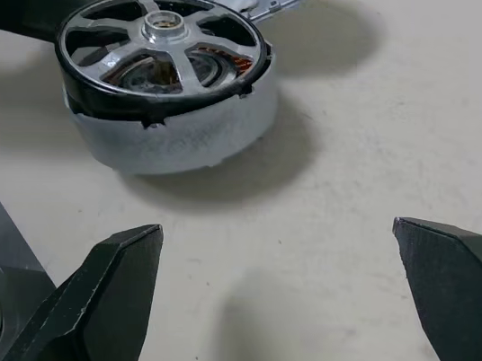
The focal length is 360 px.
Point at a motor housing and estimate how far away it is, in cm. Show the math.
Location: (174, 136)
Endpoints: (64, 95), (273, 65)
Size in pixels = √((273 - 64)² + (95 - 65)²) = 211 px
Actual size ≈ 8.0 cm
Depth = focal length × actual size / size in pixels = 360 × 8.0 / 211 = 13.6 cm
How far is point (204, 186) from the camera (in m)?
0.157
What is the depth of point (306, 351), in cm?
12.2
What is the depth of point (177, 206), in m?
0.152
